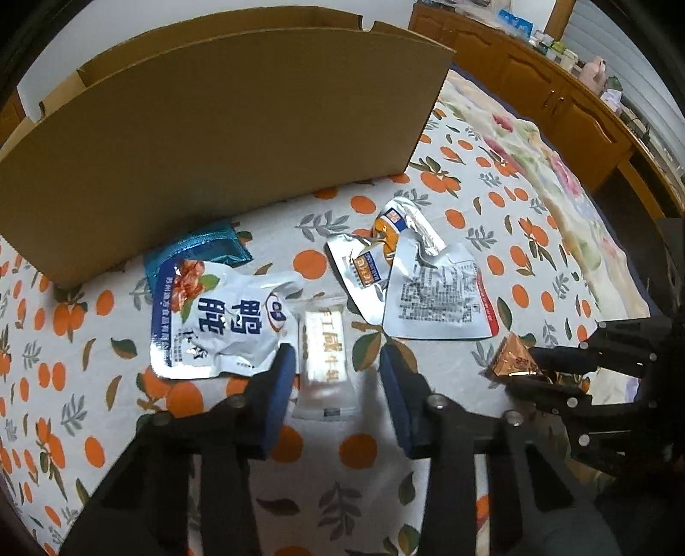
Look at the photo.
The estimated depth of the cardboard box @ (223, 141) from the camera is 0.11 meters.
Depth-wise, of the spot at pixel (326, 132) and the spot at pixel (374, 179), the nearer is the spot at pixel (326, 132).
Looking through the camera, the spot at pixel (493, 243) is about 0.20 meters away.
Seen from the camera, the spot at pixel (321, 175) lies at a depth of 0.18 meters.
